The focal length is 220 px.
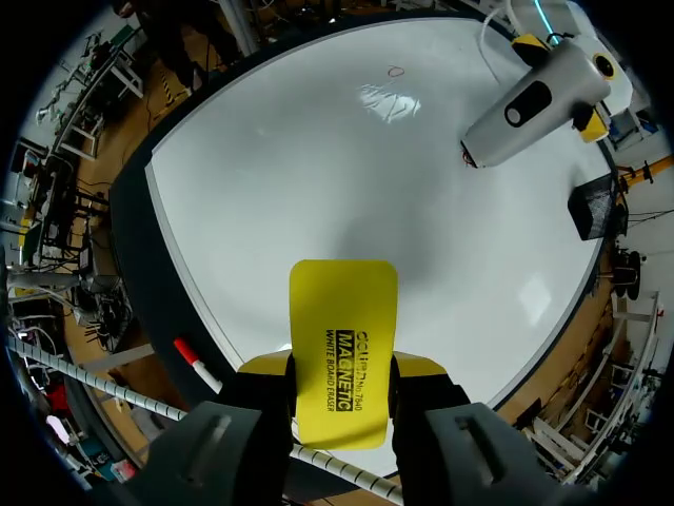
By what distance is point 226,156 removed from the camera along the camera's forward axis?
0.717 feet

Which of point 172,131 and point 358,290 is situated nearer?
point 358,290

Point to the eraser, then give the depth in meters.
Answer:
(344, 349), 0.091 meters

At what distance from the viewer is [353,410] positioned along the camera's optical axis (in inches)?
3.48

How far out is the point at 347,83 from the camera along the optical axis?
0.725 ft

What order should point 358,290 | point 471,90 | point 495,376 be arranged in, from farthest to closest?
1. point 471,90
2. point 495,376
3. point 358,290

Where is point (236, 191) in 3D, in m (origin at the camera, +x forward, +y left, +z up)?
(0.215, 0.116, 0.073)

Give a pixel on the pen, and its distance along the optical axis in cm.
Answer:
(195, 362), 20.0 cm

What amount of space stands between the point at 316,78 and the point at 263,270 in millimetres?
255

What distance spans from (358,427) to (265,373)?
0.183ft

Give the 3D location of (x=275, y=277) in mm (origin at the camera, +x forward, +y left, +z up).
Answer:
(207, 65, -19)

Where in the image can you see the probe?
(532, 103)

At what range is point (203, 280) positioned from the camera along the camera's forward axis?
0.686ft

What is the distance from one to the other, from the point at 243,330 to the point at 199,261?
0.299 feet

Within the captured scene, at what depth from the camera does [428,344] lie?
0.197m

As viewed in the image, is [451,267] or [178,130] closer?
[451,267]

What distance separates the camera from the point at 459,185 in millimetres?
207

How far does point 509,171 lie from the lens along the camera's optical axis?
207mm

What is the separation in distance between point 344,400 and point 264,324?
13.9cm

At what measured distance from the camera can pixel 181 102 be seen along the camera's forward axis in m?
0.236
